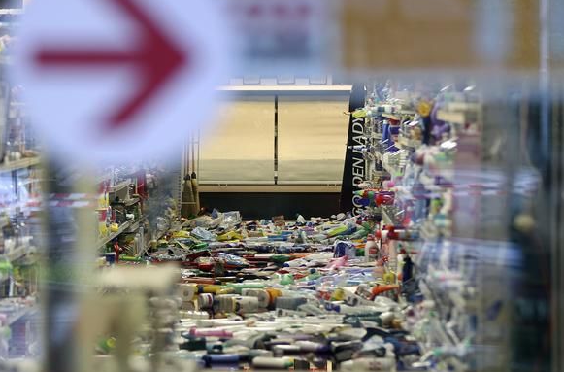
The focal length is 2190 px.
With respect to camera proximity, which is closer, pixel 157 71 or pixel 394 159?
pixel 157 71

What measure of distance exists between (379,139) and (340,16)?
49.5ft

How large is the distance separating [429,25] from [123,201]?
39.0 feet

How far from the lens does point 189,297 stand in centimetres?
1426

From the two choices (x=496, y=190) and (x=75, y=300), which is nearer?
(x=75, y=300)

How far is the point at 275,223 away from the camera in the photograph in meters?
29.0

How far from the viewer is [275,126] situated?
106ft

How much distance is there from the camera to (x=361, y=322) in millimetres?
11650

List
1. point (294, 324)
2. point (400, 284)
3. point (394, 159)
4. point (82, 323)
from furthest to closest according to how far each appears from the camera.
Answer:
point (394, 159)
point (400, 284)
point (294, 324)
point (82, 323)

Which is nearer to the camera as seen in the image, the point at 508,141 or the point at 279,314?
the point at 508,141

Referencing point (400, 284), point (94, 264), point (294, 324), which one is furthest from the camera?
point (400, 284)

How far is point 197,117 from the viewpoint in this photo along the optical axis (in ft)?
21.0

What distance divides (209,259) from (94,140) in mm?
14647

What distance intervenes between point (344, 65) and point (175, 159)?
1.83 metres

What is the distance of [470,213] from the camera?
27.6ft

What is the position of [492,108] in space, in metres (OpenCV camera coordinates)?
(0.74, -0.27, 7.77)

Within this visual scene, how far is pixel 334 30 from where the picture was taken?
6.86 m

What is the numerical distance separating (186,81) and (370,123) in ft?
64.3

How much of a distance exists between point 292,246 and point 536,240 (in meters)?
15.9

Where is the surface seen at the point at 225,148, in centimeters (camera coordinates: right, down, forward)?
(-79, -53, 3066)

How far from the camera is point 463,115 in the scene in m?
8.95

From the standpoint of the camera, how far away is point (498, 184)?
7738 mm

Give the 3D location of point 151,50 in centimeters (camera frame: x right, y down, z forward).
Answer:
(-36, -37, 602)
